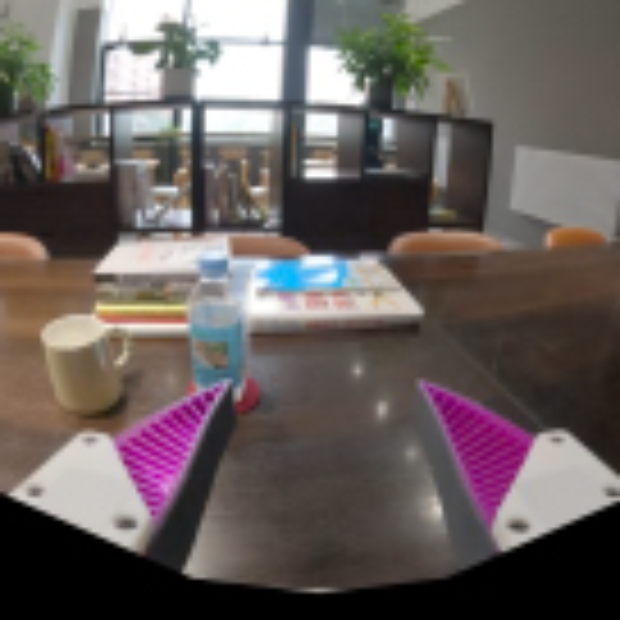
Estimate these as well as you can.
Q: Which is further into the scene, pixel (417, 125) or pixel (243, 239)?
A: Of the two, pixel (417, 125) and pixel (243, 239), the farther is pixel (417, 125).
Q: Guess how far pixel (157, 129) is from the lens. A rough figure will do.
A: The distance between the lens and pixel (157, 129) is 500 centimeters.
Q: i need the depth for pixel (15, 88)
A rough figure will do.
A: In this image, the depth of pixel (15, 88) is roughly 129 centimeters.
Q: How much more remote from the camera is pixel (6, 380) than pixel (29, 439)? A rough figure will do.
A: From the viewpoint, pixel (6, 380) is farther than pixel (29, 439) by approximately 8 centimeters.
